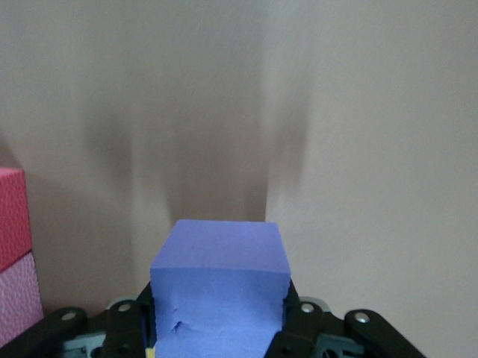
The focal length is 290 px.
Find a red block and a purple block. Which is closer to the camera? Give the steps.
Red block: pixel (16, 236), depth ≈ 19.4 cm
Purple block: pixel (221, 272), depth ≈ 11.9 cm
Depths: 11.9 < 19.4
Closer to the camera: purple block
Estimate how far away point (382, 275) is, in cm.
22.0
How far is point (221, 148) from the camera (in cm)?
19.3
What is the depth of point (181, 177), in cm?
19.8
